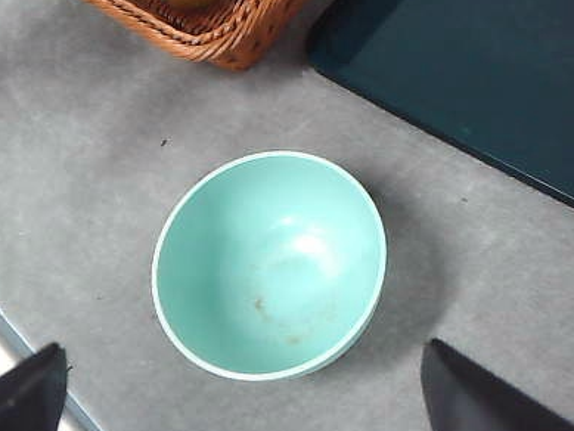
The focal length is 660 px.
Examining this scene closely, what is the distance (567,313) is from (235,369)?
163 millimetres

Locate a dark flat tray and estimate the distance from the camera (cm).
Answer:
(526, 45), 39.6 cm

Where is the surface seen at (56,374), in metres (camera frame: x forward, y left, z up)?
(0.114, 0.040, -0.028)

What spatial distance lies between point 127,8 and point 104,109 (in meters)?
0.084

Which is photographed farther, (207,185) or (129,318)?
(129,318)

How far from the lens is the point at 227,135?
433 millimetres

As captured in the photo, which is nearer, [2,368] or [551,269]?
[551,269]

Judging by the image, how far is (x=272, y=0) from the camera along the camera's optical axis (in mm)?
390

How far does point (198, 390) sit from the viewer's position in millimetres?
367

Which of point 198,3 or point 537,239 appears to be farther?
point 198,3

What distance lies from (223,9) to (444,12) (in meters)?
0.152

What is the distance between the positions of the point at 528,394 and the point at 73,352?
25.3 centimetres

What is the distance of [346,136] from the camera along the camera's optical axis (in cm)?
40.9

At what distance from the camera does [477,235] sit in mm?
362

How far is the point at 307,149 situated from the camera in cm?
41.3

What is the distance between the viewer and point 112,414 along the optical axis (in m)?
0.373

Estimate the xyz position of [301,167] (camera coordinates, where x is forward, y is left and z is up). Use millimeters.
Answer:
(357, -8, 26)

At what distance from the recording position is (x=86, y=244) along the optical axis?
0.427 m
